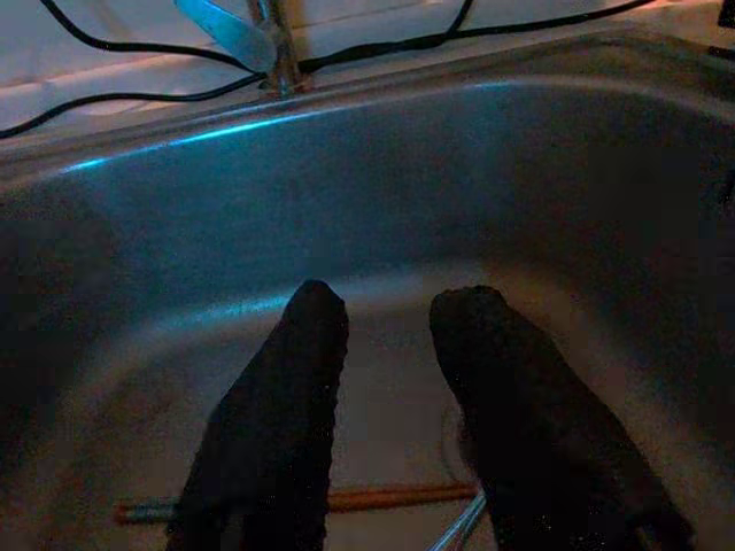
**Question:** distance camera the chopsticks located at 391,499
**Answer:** About 28.2 centimetres.

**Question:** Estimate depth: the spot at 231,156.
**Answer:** About 32.0 centimetres.

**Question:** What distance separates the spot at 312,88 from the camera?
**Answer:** About 33.4 centimetres.

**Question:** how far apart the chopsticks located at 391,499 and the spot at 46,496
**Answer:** About 22.2 centimetres.

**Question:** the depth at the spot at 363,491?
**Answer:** About 28.7 centimetres.

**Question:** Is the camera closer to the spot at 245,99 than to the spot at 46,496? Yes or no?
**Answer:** No.

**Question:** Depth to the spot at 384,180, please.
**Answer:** About 33.5 centimetres.

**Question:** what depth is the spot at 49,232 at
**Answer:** About 31.4 centimetres.

